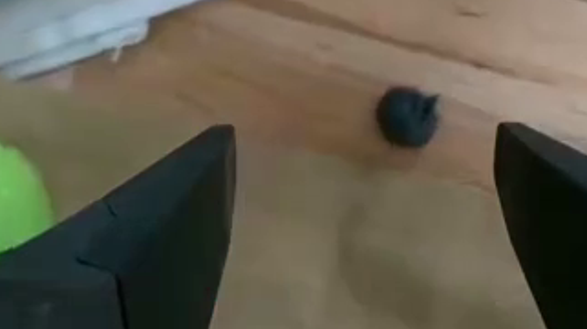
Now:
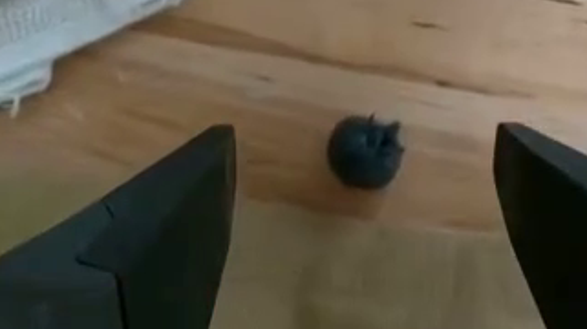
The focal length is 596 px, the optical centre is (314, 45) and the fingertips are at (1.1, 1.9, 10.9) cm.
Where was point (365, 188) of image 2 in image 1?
[406, 146]
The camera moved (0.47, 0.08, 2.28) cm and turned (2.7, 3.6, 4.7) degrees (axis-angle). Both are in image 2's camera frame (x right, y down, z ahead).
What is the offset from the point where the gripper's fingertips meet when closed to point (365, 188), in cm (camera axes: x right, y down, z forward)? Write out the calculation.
Match in image 1: (406, 146)
Lens distortion: small
With the camera's turn undone = (406, 146) rotated by (-2.7, -3.6, -4.7) degrees = (378, 168)
Parallax in y = 168 - 188 = -20 px
Pixels from centre = 168 - 45 = 123 px
Depth = (focal length · move down - pixels from centre · move ahead) / parallax = (596 · 0.08 - 123 · 2.28) / (-20) = (47.68 - 280.44) / (-20) = -232.76 / (-20) = 11.6 cm
Right of the camera = (x - centre x) · depth / focal length = (365 - 314) · 11.6 / 596 = 1.0 cm
Down from the camera = (y - centre y) · depth / focal length = (188 - 45) · 11.6 / 596 = 2.8 cm
From the fingertips = (right, down, depth) - fingertips = (1.0, 2.8, 11.6) - (1.1, 1.9, 10.9) = (-0.1, 0.9, 0.7) cm
Would closing now pinch that exact spot? maybe
